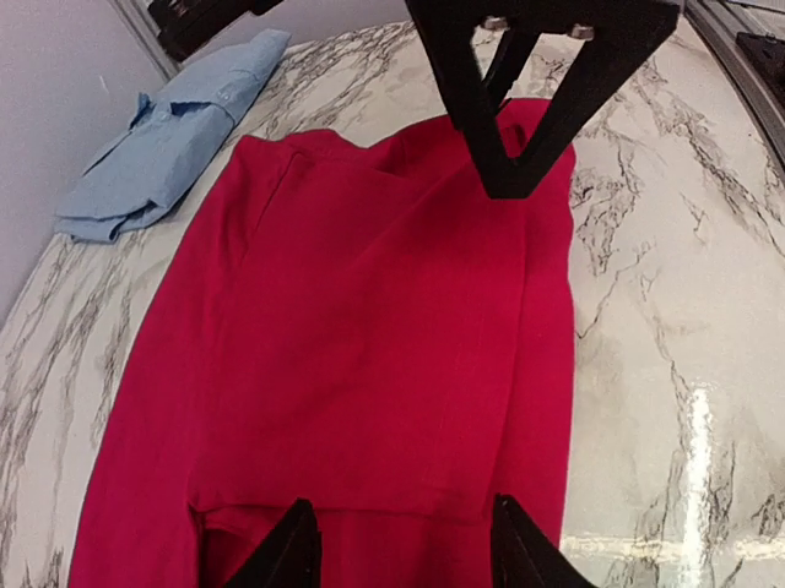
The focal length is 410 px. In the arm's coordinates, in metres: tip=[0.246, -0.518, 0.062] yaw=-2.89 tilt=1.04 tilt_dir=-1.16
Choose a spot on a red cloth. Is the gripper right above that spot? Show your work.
Red cloth: pixel (352, 348)
Spot straight below the gripper: (436, 524)
Gap right in the image ≈ -0.030 m
Gap up in the image ≈ 0.070 m
Image right, in the arm's axes = (cos(yaw), sin(yaw)) = (cos(-2.89), sin(-2.89)) = (-0.969, -0.249)
Image up, in the arm's axes = (-sin(yaw), cos(yaw)) = (0.249, -0.969)
Move = gap right · image right + gap up · image up = -0.030 · (-0.969, -0.249) + 0.070 · (0.249, -0.969) = (0.046, -0.060) m
New position = tip + move = (0.246, -0.518) + (0.046, -0.060) = (0.292, -0.578) m
Distance to move = √(0.046² + (-0.060)²) = 0.076 m
Lined up (within 0.02 m)? 0.076 ≥ 0.02, so no
